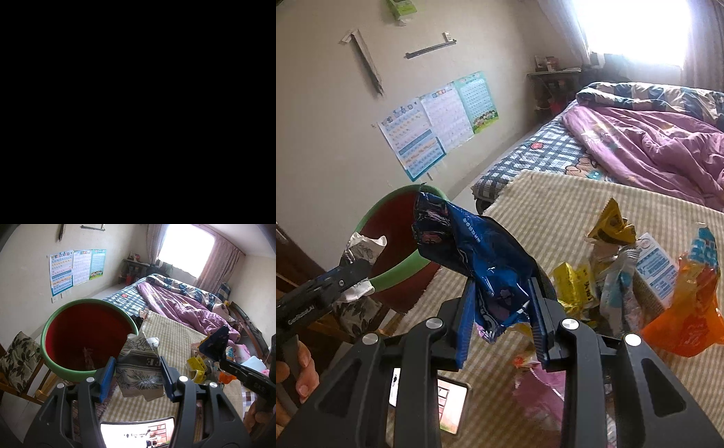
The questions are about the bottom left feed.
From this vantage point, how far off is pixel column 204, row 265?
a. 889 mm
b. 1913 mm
b. 1913 mm
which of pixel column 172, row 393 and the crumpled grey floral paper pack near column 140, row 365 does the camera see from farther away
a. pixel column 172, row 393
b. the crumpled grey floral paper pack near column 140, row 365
b. the crumpled grey floral paper pack near column 140, row 365
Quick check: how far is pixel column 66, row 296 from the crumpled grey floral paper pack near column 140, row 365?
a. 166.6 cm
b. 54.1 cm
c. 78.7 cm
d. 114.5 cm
a. 166.6 cm
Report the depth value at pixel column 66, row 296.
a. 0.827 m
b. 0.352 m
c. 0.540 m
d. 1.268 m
d. 1.268 m
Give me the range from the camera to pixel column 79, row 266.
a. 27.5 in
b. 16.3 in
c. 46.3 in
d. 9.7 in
c. 46.3 in
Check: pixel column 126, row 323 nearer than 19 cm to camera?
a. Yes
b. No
b. No
